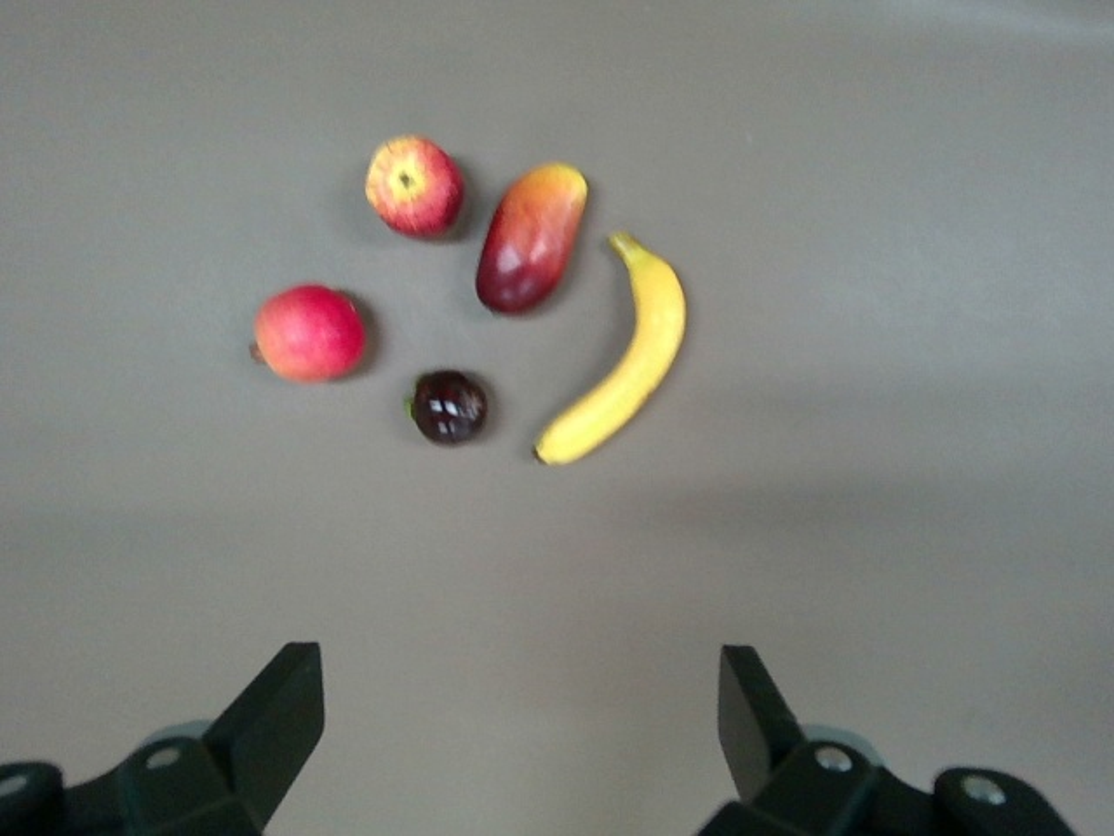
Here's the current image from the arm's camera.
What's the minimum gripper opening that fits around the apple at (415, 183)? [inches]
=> 2.7
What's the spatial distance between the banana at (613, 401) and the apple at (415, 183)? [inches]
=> 8.5
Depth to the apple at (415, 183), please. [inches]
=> 19.0
